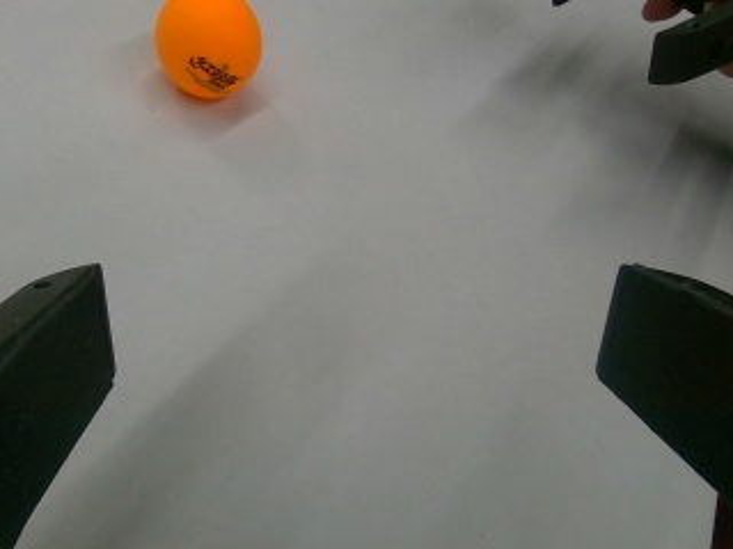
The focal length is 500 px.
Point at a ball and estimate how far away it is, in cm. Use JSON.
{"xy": [209, 46], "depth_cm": 17.4}
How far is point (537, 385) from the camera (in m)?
0.177
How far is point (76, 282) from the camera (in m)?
0.082
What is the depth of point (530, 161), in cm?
24.1
